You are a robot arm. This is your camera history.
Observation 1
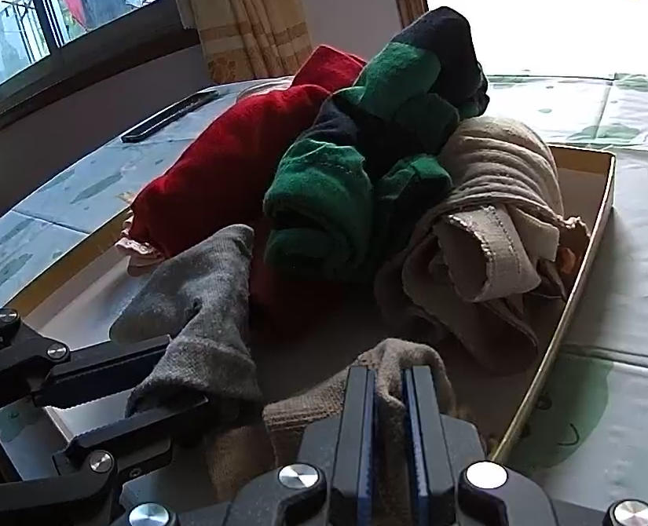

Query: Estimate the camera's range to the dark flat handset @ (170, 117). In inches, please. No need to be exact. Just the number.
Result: 28
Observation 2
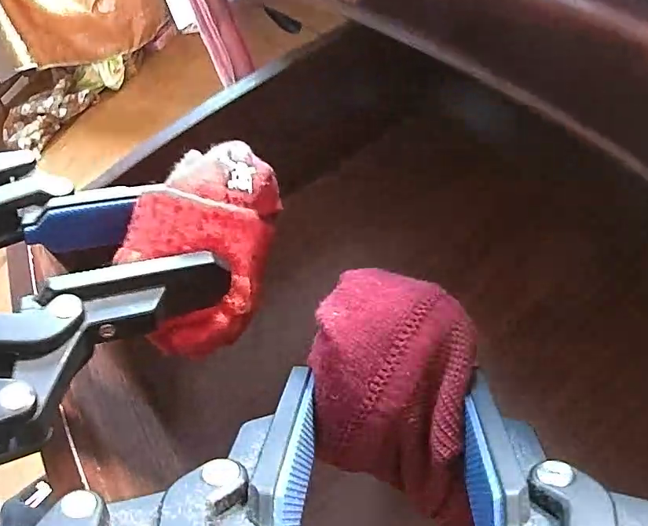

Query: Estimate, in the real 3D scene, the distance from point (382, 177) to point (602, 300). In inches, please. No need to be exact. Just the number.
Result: 6
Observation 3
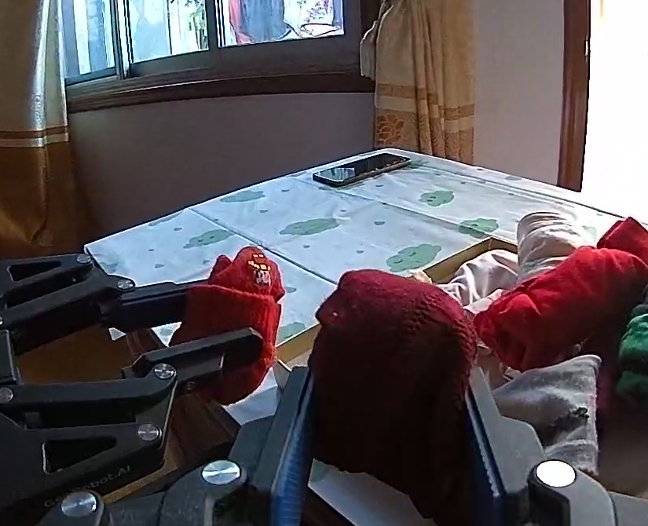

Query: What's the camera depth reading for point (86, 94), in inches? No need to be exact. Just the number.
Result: 73
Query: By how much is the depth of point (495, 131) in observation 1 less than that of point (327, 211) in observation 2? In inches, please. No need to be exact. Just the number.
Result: 4
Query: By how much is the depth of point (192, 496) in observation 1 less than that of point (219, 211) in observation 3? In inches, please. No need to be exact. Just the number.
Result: 21
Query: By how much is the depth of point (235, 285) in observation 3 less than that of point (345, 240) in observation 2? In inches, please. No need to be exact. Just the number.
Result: 2
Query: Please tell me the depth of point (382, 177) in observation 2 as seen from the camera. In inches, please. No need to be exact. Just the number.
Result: 11
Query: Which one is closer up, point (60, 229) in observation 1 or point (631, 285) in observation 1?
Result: point (631, 285) in observation 1
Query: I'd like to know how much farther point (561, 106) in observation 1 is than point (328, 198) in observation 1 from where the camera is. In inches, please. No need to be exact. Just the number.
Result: 8
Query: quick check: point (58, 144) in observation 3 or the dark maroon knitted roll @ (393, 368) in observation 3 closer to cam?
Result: dark maroon knitted roll @ (393, 368) in observation 3
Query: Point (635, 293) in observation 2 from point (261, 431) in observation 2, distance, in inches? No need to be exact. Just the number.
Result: 8
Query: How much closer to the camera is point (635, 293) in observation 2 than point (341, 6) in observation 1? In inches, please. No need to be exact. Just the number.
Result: 35
